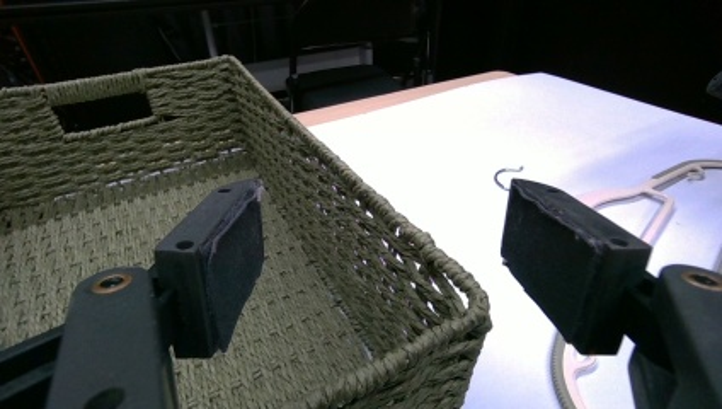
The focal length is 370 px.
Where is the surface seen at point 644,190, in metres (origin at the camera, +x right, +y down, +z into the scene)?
(0.295, -0.015, 0.382)

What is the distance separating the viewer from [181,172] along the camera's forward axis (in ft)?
1.36

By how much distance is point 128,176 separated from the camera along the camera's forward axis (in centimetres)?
40.0

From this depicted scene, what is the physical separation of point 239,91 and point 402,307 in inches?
11.96

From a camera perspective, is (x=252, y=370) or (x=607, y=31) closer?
(x=252, y=370)

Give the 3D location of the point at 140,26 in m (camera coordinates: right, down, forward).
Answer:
(-0.897, -0.725, 1.489)

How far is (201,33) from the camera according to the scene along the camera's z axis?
5.051 ft

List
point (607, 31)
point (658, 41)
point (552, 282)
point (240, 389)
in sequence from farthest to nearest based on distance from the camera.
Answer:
point (607, 31)
point (658, 41)
point (240, 389)
point (552, 282)

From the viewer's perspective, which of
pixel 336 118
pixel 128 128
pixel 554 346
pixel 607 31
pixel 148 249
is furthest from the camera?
pixel 607 31

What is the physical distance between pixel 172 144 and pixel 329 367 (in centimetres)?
30.6

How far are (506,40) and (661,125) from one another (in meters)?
1.04

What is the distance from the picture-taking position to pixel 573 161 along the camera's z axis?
0.44 meters

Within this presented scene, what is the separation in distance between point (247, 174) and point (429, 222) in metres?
0.21

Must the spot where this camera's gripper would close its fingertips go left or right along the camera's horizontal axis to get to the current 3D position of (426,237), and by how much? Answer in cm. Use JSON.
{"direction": "right", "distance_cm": 2.2}

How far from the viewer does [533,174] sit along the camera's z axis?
0.41m

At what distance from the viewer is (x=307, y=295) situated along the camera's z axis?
10.88 inches

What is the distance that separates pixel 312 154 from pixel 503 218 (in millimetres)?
209

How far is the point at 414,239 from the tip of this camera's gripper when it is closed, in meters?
0.05

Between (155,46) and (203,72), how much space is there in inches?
57.86

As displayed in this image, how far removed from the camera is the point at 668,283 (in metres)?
0.07

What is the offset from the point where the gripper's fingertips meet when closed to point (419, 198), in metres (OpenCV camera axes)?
(0.055, -0.002, 0.272)

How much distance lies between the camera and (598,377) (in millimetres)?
227

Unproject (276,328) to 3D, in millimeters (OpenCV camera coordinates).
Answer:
(-58, 85, 254)

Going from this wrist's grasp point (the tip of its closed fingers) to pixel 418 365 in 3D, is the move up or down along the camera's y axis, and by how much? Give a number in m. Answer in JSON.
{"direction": "down", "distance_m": 0.056}

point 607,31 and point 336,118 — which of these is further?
point 607,31

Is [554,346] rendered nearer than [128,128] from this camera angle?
Yes

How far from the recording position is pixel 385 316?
0.20 meters
